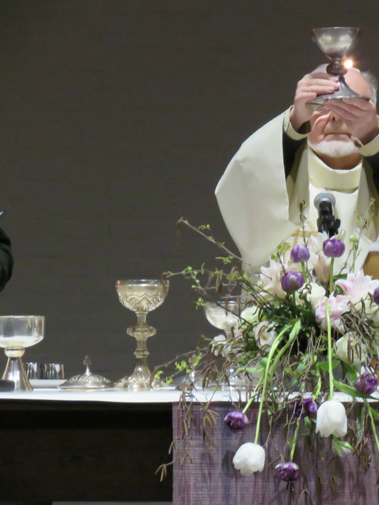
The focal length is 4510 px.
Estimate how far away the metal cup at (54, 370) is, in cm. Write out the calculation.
Opposite edges: (41, 370), (63, 370)
Real span parallel to the image plane: about 5.4 cm
Apparent span = 63 - 41 = 22 px
Distance from the camera = focal length * real span / apparent span = 4510 * 5.4 / 22 = 1107.0 cm
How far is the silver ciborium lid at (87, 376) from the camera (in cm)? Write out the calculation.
Opposite edges: (59, 385), (111, 385)
Real span parallel to the image plane: about 11.8 cm
Apparent span = 111 - 59 = 52 px
Distance from the camera = focal length * real span / apparent span = 4510 * 11.8 / 52 = 1023.4 cm
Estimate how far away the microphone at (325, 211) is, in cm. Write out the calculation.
Opposite edges: (324, 191), (330, 237)
Real span parallel to the image plane: about 9.8 cm
Apparent span = sqrt((330 - 324)^2 + (237 - 191)^2) = 46 px
Distance from the camera = focal length * real span / apparent span = 4510 * 9.8 / 46 = 960.8 cm
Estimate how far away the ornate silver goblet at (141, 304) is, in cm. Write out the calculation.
Opposite edges: (142, 279), (141, 390)
Real span parallel to the image plane: about 25.3 cm
Apparent span = sqrt((142 - 141)^2 + (390 - 279)^2) = 111 px
Distance from the camera = focal length * real span / apparent span = 4510 * 25.3 / 111 = 1028.0 cm
